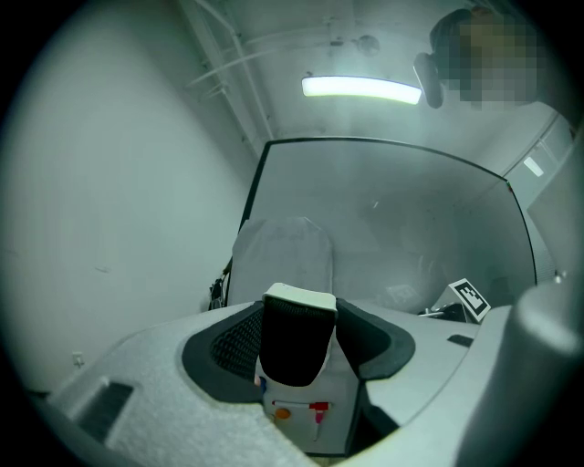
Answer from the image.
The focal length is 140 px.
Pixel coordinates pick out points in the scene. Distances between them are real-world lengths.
Could you work out the distance between the point at (x=197, y=213) and the point at (x=295, y=241)? -> 156.9 cm
Could you work out the distance between the point at (x=276, y=136) and the point at (x=356, y=140)? -> 233.8 cm
Could you work out the distance between the point at (x=218, y=140) and the point at (x=172, y=283)? -> 188.8 cm
